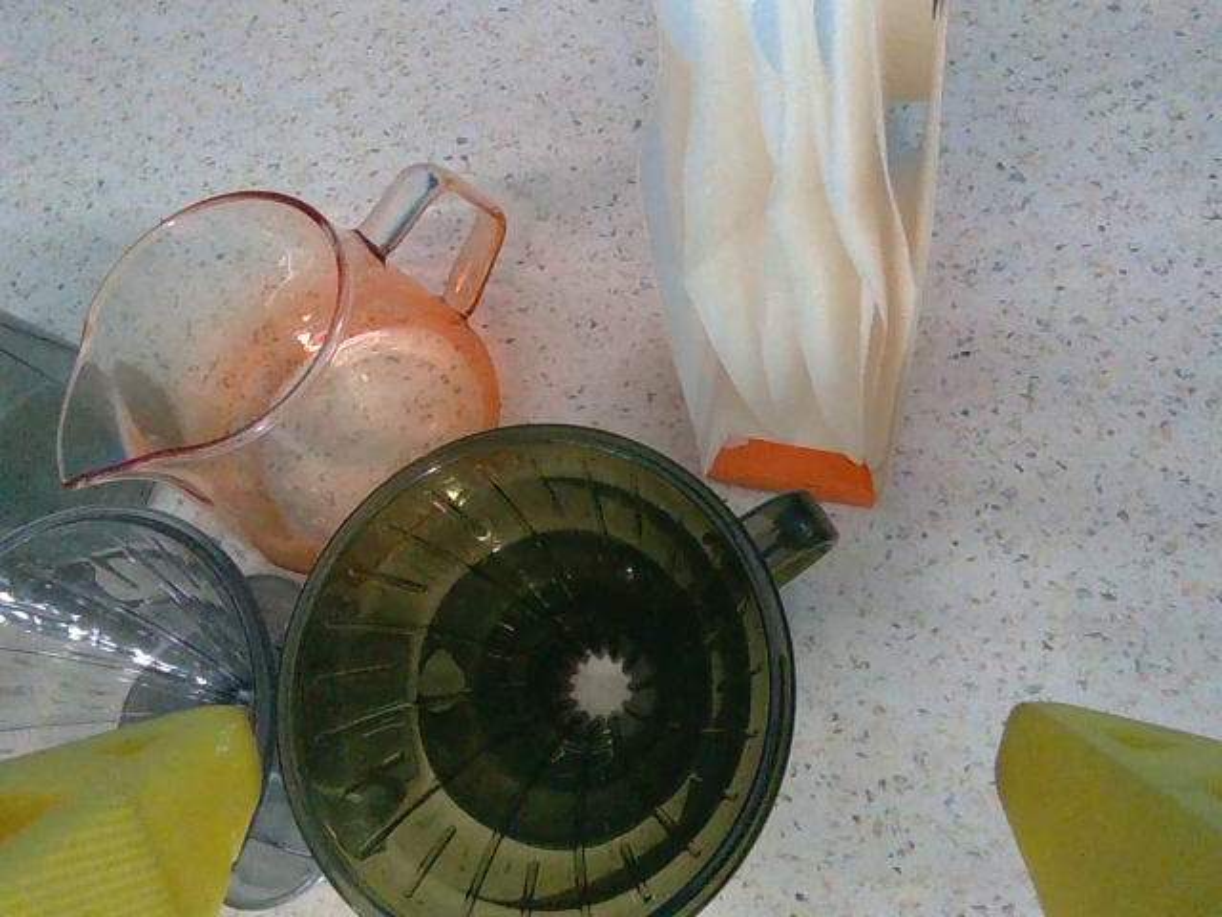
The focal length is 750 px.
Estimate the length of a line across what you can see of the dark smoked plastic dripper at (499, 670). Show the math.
Real size ≈ 10.5 cm
Opposite edges: (279, 670), (793, 670)
Apparent size = 793 − 279 = 514 px
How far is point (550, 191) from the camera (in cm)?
28.6
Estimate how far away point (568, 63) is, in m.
0.304
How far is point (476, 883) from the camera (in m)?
0.148
